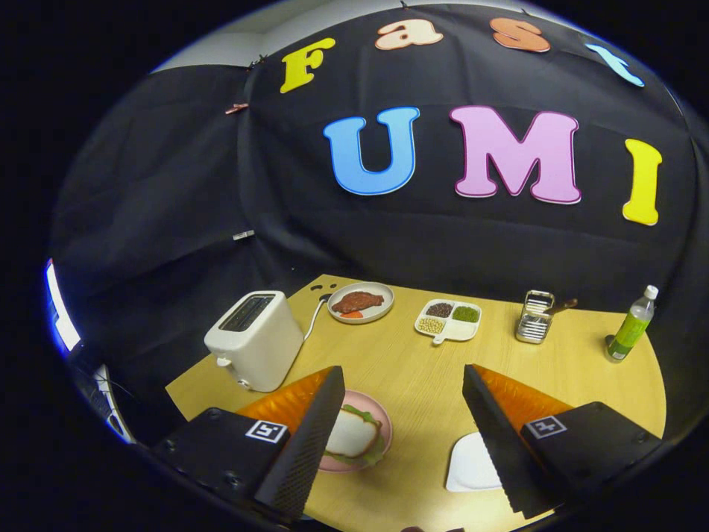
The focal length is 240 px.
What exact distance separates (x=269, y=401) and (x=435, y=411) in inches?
14.73

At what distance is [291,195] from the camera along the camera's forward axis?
95.0cm

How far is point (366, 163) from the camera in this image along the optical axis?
2.299 feet

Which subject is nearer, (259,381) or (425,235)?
(259,381)

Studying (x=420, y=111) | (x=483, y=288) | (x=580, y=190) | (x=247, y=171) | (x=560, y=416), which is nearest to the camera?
(x=560, y=416)

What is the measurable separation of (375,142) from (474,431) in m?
0.840

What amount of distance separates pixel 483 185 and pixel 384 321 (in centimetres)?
49.5

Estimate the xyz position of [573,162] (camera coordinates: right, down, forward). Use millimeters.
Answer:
(511, -312, 362)

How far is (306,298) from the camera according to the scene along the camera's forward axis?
0.849 m

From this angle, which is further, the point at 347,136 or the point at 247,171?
the point at 247,171

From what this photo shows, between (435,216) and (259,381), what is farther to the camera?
(435,216)

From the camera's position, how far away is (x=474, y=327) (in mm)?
514

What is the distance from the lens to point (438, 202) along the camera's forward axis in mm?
635

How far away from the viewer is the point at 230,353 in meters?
0.383

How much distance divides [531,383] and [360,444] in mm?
341

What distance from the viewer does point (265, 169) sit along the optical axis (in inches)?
38.30

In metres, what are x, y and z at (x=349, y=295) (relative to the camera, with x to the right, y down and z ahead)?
(-0.018, 0.104, 0.762)

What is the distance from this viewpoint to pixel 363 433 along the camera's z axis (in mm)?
307

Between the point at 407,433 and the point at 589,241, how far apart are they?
2.248 ft

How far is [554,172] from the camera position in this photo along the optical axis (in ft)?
1.346

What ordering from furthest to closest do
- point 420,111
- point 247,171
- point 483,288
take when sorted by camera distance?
point 247,171 > point 483,288 > point 420,111

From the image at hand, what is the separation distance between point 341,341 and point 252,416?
524 millimetres

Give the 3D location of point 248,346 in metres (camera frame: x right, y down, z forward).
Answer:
(-0.205, 0.164, 0.404)
